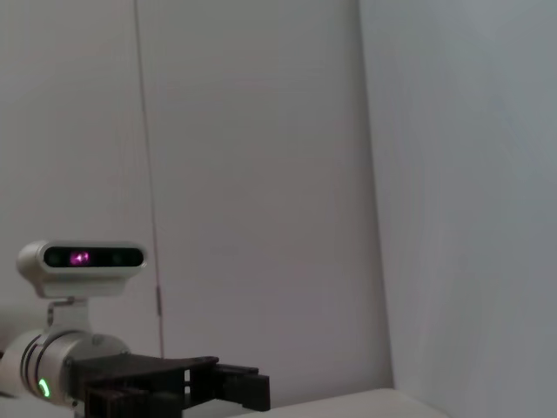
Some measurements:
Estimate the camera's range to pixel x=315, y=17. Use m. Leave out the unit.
0.829
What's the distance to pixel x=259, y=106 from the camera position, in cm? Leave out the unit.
80.9
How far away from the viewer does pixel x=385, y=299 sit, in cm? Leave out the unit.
87.3
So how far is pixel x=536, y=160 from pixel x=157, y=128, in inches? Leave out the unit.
19.6
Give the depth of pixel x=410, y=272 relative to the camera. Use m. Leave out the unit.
0.801
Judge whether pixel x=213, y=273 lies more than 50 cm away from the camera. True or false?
true
